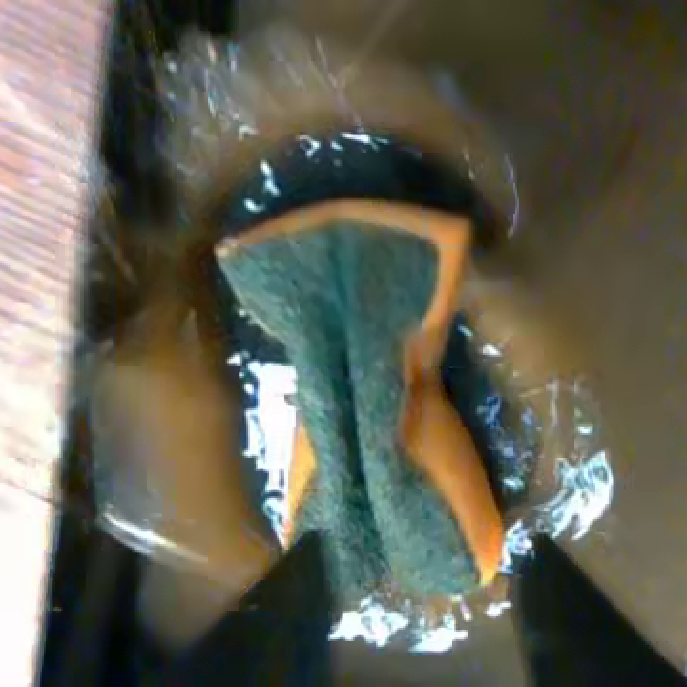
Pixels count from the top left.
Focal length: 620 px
To bring the tool in line with the sponge @ (355, 363), nudge it left.
The fingertips would draw level with the sponge @ (355, 363) after a forward move of 1.4 inches.
Aligning the fingers with the sponge @ (355, 363), as seen in the wrist camera, takes a vertical move of 0.6 inches up.
